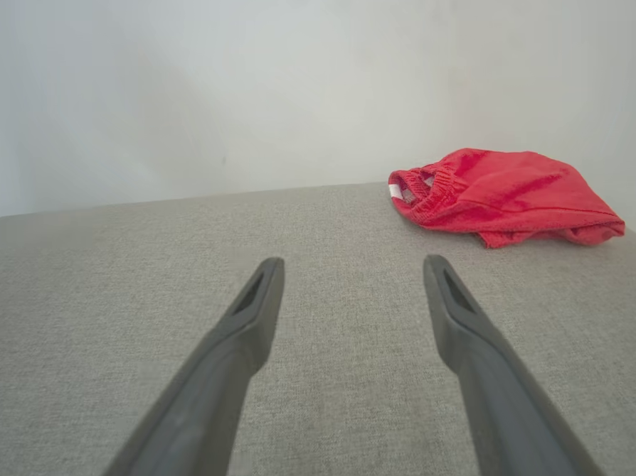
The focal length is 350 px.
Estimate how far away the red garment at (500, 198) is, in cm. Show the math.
Actual size ≈ 19.2 cm
Endpoints: (393, 198), (600, 198)
Size in the image = 600 - 393 = 207 px
Depth = focal length * actual size / size in the image = 350 * 19.2 / 207 = 32.5 cm
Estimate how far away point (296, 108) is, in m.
0.543
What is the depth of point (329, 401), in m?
0.186
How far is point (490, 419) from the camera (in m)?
0.066
